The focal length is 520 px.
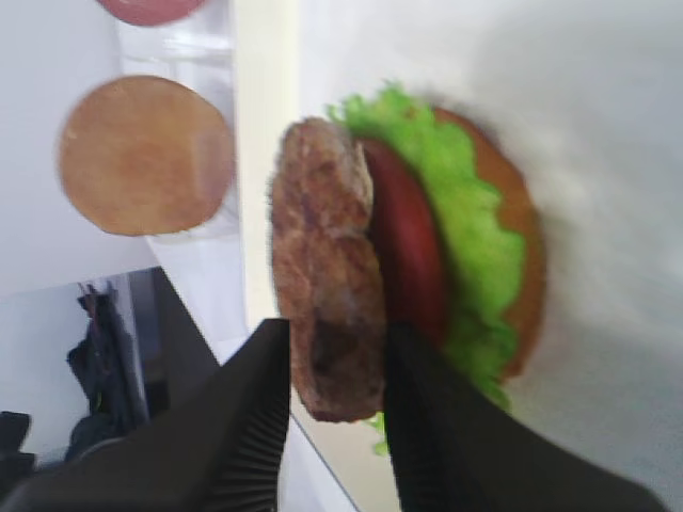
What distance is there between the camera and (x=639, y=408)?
11.5cm

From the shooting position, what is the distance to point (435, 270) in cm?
12.6

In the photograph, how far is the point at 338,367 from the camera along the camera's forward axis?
4.71 inches

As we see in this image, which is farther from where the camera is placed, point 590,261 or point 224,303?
point 224,303

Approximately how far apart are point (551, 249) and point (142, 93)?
24.1 cm

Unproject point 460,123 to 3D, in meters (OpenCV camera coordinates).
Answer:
(0.031, -0.031, 0.139)

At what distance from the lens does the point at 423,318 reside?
0.128 m

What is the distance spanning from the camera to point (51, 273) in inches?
28.16

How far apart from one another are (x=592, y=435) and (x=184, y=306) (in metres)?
0.602

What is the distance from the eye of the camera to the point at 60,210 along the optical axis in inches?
27.55

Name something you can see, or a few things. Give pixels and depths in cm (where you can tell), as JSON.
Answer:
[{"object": "tomato slice", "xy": [411, 256], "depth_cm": 12.7}, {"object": "meat patty", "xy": [324, 244]}]

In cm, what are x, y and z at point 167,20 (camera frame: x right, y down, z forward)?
(-9.7, -12.0, 28.7)

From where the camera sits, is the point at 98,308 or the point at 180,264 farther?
the point at 98,308

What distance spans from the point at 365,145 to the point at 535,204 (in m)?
0.046

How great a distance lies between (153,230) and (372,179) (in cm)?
21.2

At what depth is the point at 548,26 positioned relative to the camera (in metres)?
0.119

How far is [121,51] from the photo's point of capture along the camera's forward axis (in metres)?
0.666
